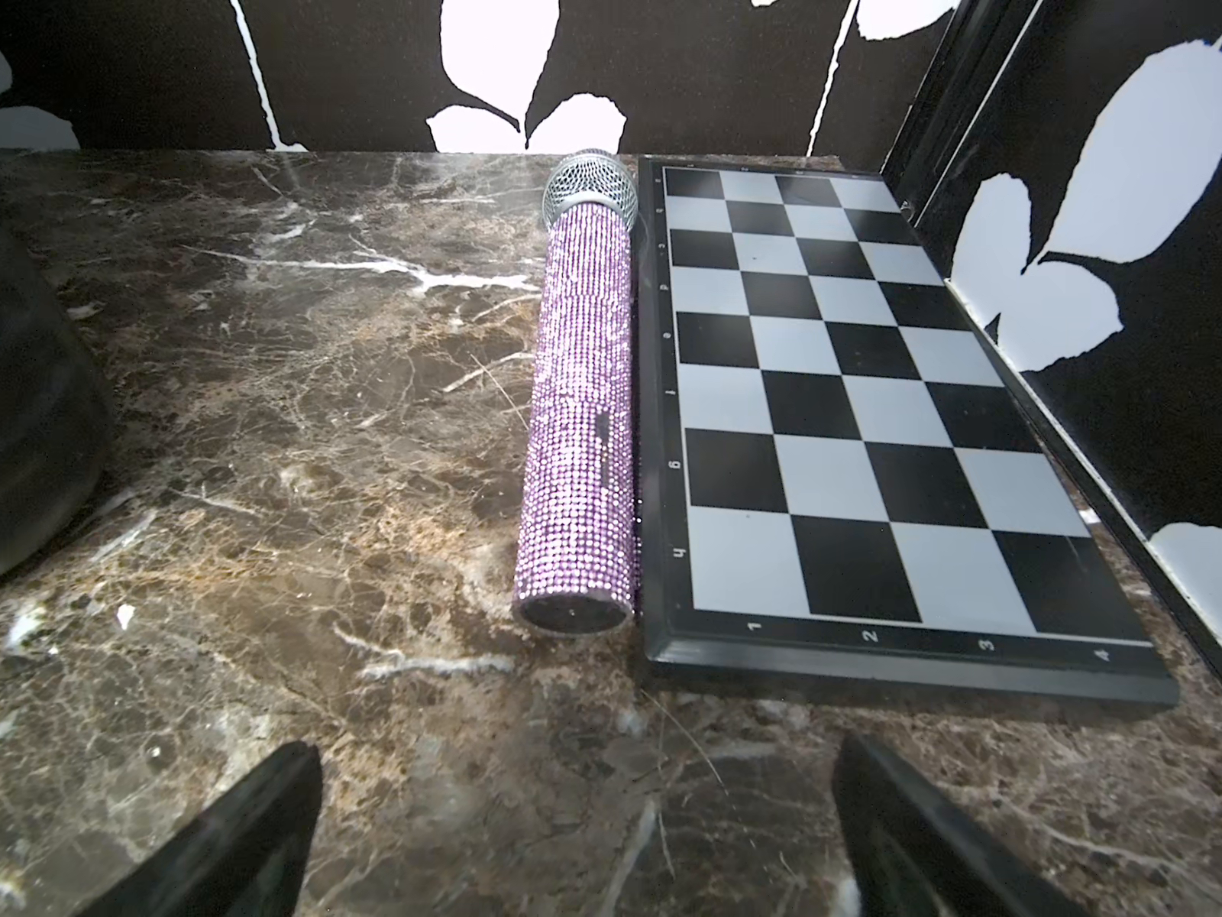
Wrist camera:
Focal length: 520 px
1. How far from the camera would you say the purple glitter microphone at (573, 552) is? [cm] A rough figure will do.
15 centimetres
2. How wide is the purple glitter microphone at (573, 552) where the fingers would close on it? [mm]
35 millimetres
